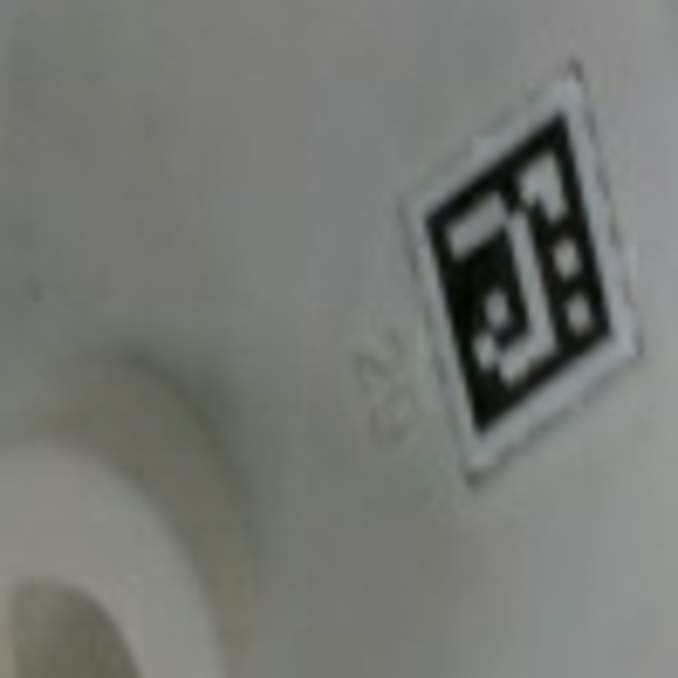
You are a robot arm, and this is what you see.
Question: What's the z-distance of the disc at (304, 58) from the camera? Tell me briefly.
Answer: Measured from the camera, the disc at (304, 58) is 13.6 centimeters away.

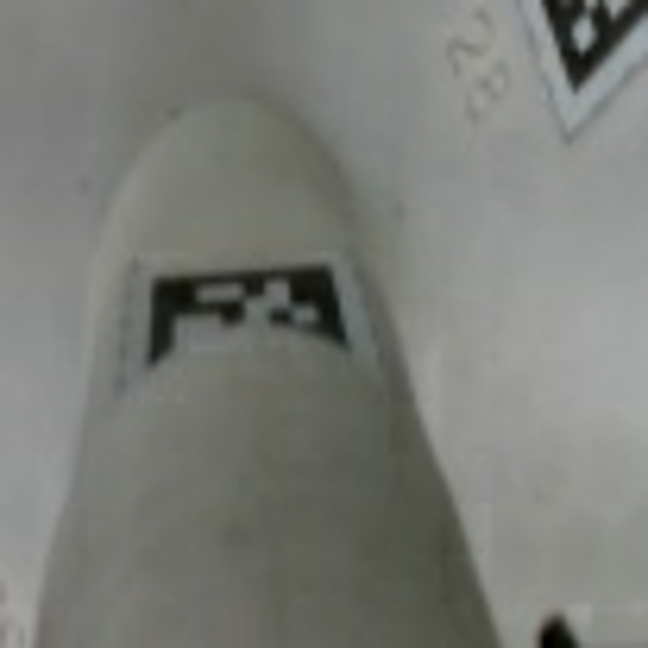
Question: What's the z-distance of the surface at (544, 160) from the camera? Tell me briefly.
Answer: Measured from the camera, the surface at (544, 160) is 15.3 centimeters away.

